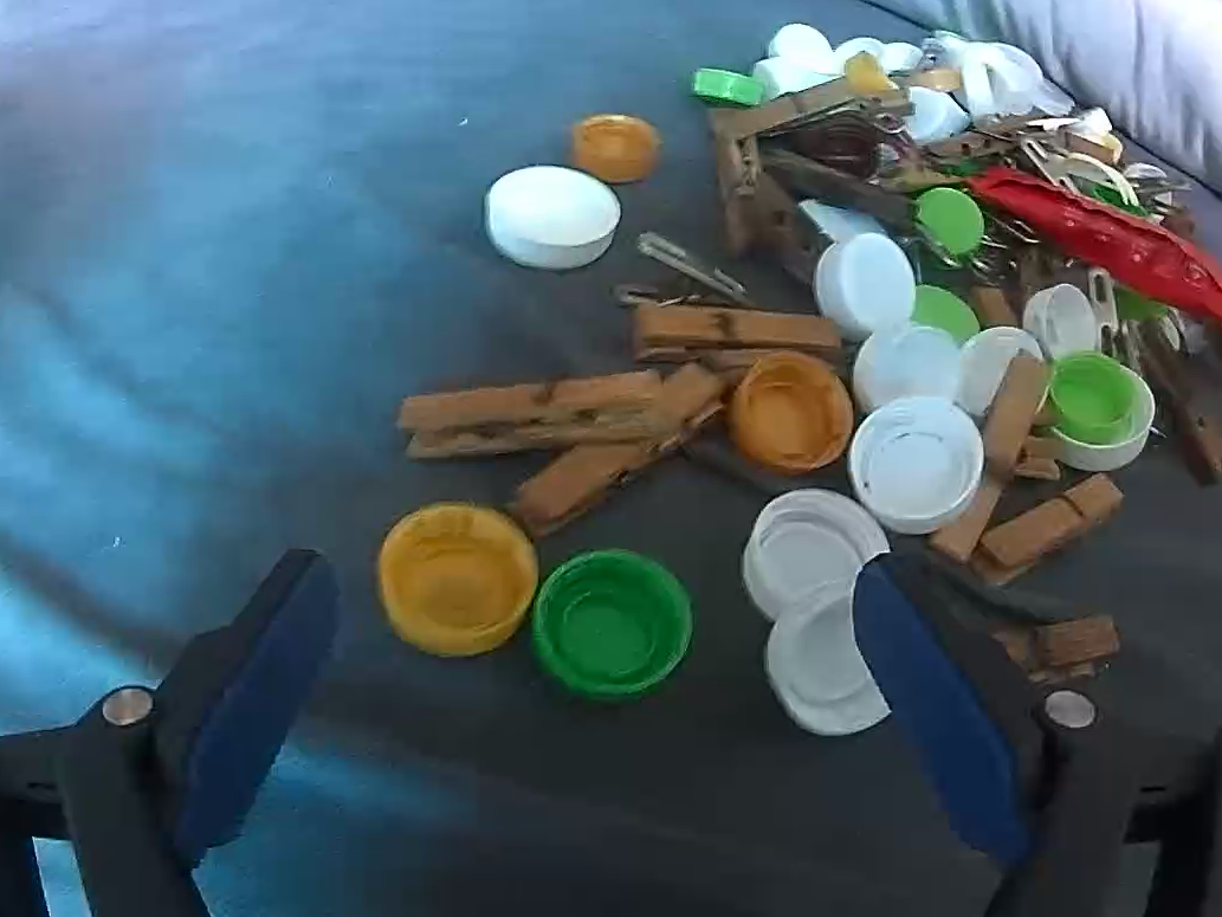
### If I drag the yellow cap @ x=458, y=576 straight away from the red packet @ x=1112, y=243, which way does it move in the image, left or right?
left

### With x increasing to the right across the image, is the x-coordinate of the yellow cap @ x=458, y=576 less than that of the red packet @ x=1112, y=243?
yes

